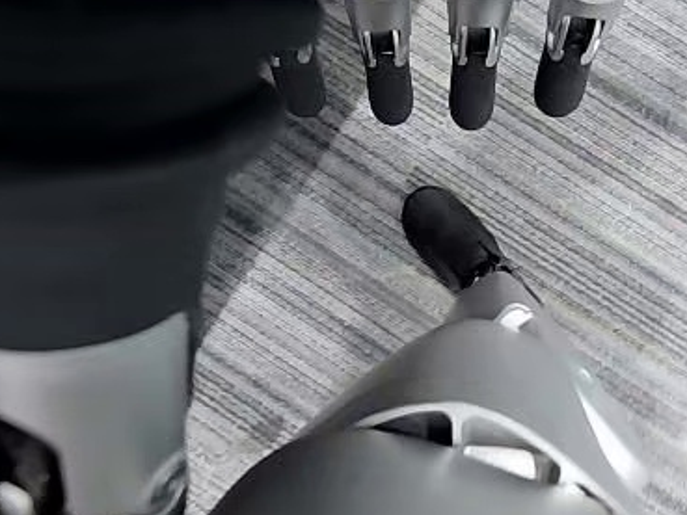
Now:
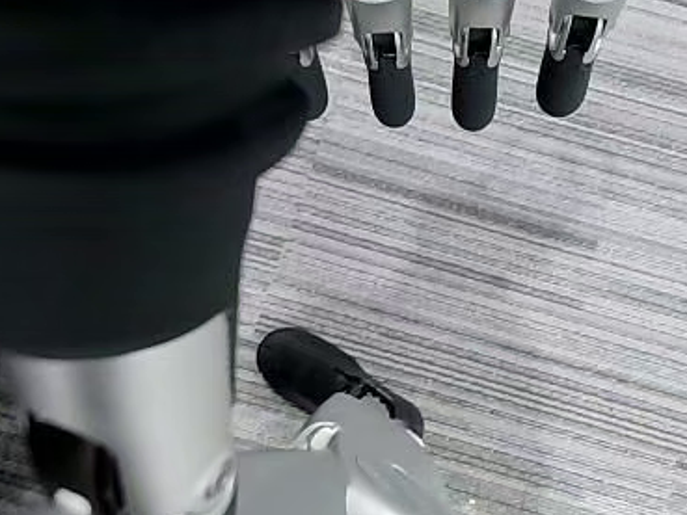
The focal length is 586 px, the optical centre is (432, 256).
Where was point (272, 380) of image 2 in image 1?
[412, 233]
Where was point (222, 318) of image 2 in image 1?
on the gripper
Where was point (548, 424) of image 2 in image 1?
[668, 361]
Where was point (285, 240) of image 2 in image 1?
hidden
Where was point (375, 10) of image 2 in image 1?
on the gripper
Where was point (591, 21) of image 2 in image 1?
on the gripper
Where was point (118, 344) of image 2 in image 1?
on the gripper
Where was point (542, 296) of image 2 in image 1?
out of view
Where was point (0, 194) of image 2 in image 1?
on the gripper
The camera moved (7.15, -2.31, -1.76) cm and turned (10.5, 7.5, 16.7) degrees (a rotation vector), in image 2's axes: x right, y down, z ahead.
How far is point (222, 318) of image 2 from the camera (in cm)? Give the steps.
Match in image 1: it moves with the camera, so can't triangulate
Estimated depth ≈ 7.9 cm
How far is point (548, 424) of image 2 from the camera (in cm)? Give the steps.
Match in image 1: (668, 361)
Lens distortion: small
Corrected for the turn = (668, 361) rotated by (-10.5, -7.5, -16.7) degrees = (626, 405)
Disparity in x = 626 − 548 = 78 px
Pixels from centre = 626 − 432 = 194 px
Depth = (focal length × move right − pixels from centre × move ahead) ÷ disparity = (586 × 7.15 − 194 × (-1.76)) ÷ 78 = (4189.9 − (-341.44)) ÷ 78 = 4531.34 ÷ 78 = 58.1 cm
